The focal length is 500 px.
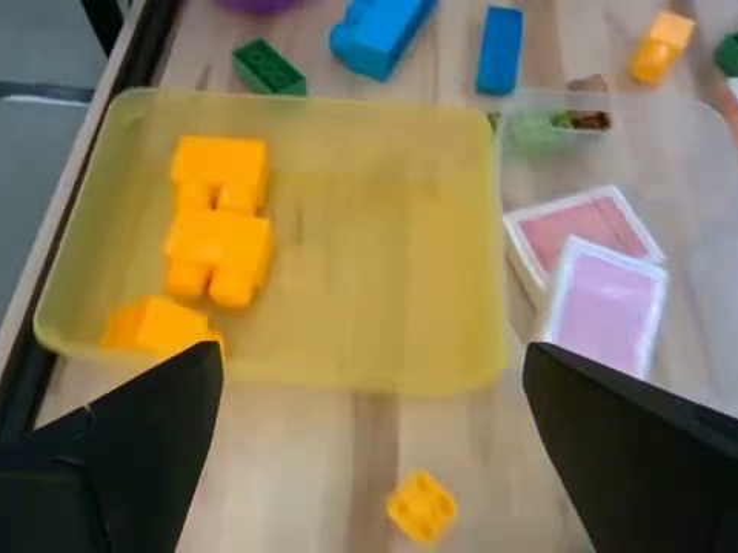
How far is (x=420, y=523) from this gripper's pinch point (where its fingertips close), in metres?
0.194

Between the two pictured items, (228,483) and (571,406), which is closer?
(571,406)

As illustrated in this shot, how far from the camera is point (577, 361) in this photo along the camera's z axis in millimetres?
97

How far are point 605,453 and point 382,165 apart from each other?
1.077ft

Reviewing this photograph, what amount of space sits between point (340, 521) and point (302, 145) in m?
0.257

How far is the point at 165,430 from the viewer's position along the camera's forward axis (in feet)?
0.249

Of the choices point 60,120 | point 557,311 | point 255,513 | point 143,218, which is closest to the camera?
point 255,513

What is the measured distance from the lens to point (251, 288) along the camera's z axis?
316 millimetres

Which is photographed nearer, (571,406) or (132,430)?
(132,430)

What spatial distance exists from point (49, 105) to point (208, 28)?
50.09 inches

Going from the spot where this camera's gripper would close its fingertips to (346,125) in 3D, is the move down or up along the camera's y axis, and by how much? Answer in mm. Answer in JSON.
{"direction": "up", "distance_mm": 127}

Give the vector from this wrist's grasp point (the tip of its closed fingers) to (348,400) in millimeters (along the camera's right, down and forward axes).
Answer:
(-16, 57, 200)

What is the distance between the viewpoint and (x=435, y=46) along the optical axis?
1.480ft

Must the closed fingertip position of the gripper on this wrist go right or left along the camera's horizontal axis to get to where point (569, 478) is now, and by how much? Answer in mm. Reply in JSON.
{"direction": "right", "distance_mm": 35}

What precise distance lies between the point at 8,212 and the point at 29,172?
131 mm

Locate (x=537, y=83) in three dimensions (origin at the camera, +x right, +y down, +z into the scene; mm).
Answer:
(144, -166, 439)

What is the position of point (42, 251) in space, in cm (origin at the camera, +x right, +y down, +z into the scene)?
(-22.7, -1.8, 32.8)

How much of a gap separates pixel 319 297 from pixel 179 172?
0.130 metres

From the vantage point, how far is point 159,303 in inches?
10.65

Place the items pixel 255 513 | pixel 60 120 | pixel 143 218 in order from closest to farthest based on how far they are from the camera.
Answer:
pixel 255 513 < pixel 143 218 < pixel 60 120

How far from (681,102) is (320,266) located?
342 mm

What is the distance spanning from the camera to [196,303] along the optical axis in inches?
12.79

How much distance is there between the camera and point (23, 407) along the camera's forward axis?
28.0cm

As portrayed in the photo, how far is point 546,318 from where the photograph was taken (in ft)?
1.015

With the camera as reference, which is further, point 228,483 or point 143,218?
point 143,218

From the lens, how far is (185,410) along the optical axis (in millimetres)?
83

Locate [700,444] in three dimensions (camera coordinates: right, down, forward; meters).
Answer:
(0.043, 0.022, 0.067)
